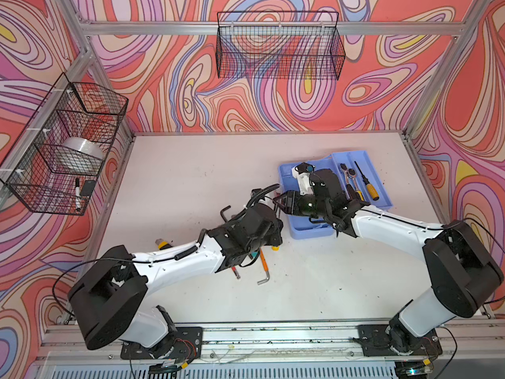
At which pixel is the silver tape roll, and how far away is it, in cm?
(82, 144), 75.4 cm
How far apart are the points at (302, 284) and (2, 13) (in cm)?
99.7
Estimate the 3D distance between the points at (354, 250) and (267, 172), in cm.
40.4
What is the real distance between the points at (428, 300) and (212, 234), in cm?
43.2
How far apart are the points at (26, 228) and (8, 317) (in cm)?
19.2
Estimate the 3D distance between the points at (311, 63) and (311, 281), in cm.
72.7
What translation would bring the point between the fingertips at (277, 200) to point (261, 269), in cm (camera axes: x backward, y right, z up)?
1.1, -4.8, -20.5
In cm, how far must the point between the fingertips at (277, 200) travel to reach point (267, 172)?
23.5
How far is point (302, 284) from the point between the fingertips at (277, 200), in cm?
25.2
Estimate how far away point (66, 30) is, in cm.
87.4
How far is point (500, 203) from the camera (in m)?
0.808
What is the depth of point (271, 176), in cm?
110.0
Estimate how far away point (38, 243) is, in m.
0.756
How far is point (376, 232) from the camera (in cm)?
59.7
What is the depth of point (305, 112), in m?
1.207
